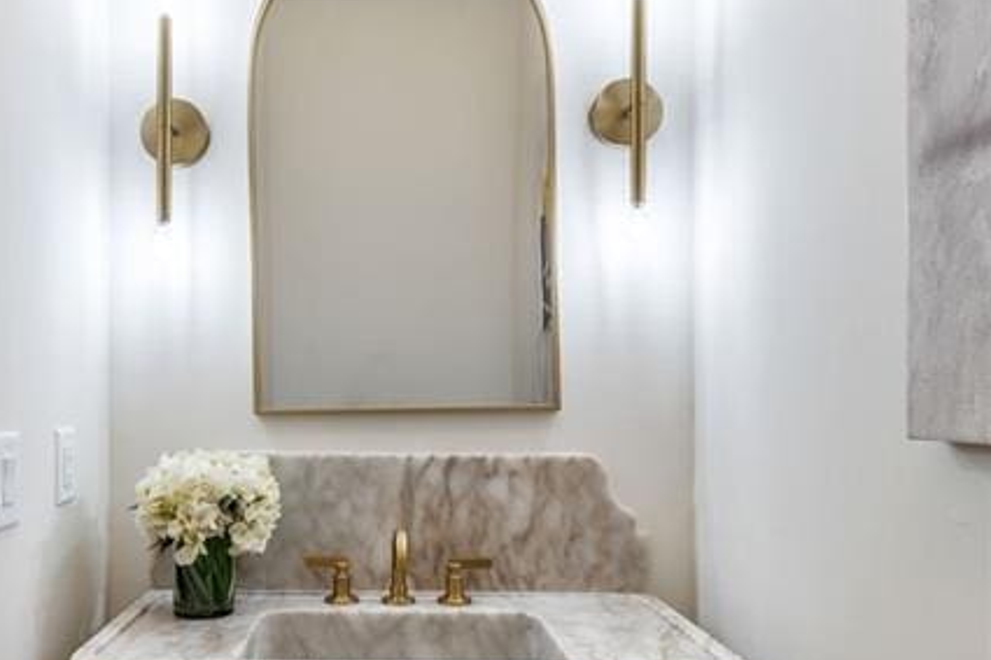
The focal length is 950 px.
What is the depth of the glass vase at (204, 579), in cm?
149.9
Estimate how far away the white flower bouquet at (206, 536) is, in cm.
147.6
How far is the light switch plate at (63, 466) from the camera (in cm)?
145.2
